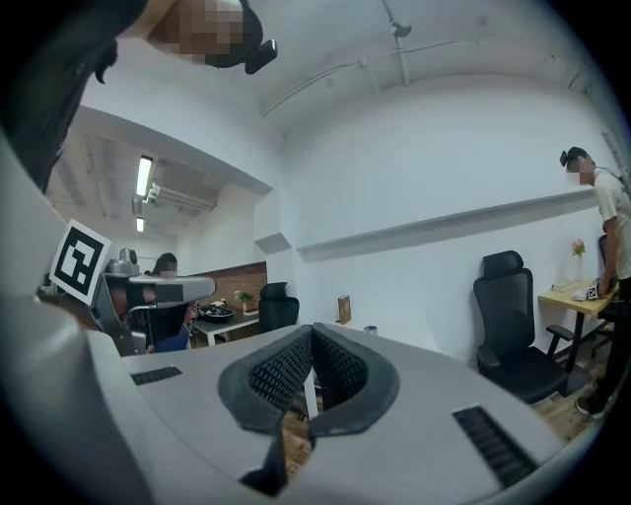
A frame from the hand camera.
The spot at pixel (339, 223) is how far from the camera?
The range from the camera to the spot at pixel (339, 223) is 4.0 feet.
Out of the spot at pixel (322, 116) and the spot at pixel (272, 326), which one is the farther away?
Of the spot at pixel (322, 116) and the spot at pixel (272, 326), the one with the larger depth is the spot at pixel (322, 116).
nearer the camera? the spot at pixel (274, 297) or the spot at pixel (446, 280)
Of the spot at pixel (274, 297) and the spot at pixel (446, 280), the one in front from the camera's view is the spot at pixel (446, 280).
